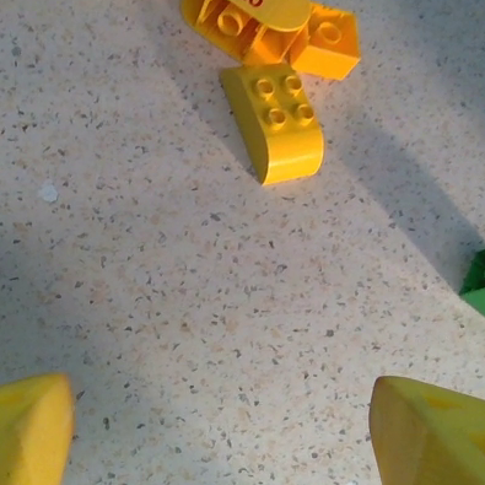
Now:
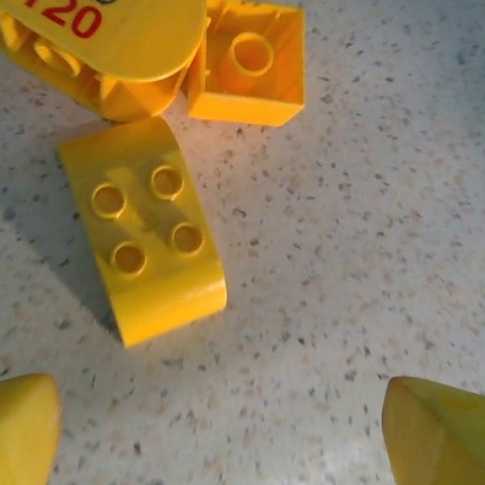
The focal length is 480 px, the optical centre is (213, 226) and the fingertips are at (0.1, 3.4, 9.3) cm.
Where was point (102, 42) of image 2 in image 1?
[263, 9]
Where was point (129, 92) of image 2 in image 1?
[258, 53]
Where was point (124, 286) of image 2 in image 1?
[274, 133]
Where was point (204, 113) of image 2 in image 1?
[301, 66]
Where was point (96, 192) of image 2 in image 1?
[258, 83]
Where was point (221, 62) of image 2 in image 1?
[314, 34]
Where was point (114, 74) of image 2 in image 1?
[269, 24]
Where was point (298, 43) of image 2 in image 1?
[353, 30]
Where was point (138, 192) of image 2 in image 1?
[277, 88]
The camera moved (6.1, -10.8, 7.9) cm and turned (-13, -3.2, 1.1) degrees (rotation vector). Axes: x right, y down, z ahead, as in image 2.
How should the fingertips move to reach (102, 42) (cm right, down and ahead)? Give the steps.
In image 1: (263, 9)
Lens distortion: small
Corrected for the turn = (263, 9) rotated by (13, 3.2, -1.1) degrees = (294, -144)
Parallax in x = 294 − 102 = 192 px
Pixels from centre = 294 − 213 = 81 px
Depth = (focal length × move right − pixels from centre × move ahead) / parallax = (480 × 6.1 − 81 × 7.9) / 192 = (2928 − 639.9) / 192 = 2288.1 / 192 = 11.9 cm
Right of the camera = (x − centre x) × depth / focal length = (102 − 213) × 11.9 / 480 = -2.8 cm
Down from the camera = (y − centre y) × depth / focal length = (42 − 226) × 11.9 / 480 = -4.6 cm
From the fingertips = (right, down, depth) − fingertips = (-2.8, -4.6, 11.9) − (0.1, 3.4, 9.3) = (-2.9, -8.0, 2.6) cm
If I closed now, would that point be between the fingertips? no
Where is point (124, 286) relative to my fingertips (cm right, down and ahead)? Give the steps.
In image 1: (274, 133)
Lens distortion: small
Corrected for the turn = (274, 133) rotated by (13, 3.2, -1.1) degrees = (304, 10)
Parallax in y = 10 − 286 = -276 px
Pixels from centre = 10 − 226 = -216 px
Depth = (focal length × move down − pixels from centre × move ahead) / parallax = (480 × (-10.8) − (-216) × 7.9) / (-276) = (-5184 − (-1706.4)) / (-276) = -3477.6 / (-276) = 12.6 cm
Right of the camera = (x − centre x) × depth / focal length = (124 − 213) × 12.6 / 480 = -2.3 cm
Down from the camera = (y − centre y) × depth / focal length = (286 − 226) × 12.6 / 480 = 1.6 cm
From the fingertips = (right, down, depth) − fingertips = (-2.3, 1.6, 12.6) − (0.1, 3.4, 9.3) = (-2.4, -1.8, 3.3) cm
If I closed now, would that point be between the fingertips? no
